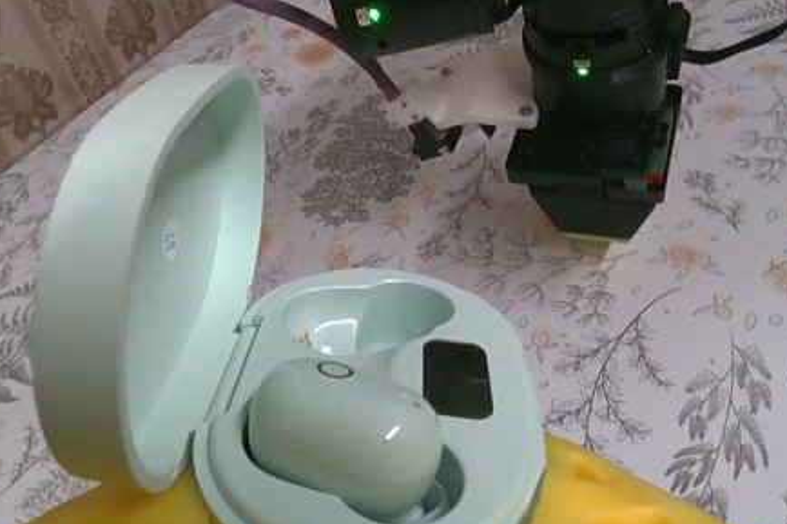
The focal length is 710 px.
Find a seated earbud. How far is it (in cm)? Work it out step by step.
Position in the image: (340, 445)
Endpoints: (256, 390), (438, 471)
Size in pixels = √((438 - 256)² + (471 - 390)²) = 199 px
True size ≈ 2.1 cm
Distance from the camera = focal length × true size / size in pixels = 710 × 2.1 / 199 = 7.5 cm
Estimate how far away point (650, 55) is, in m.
0.281
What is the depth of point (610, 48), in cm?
27.5
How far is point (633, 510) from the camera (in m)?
0.069
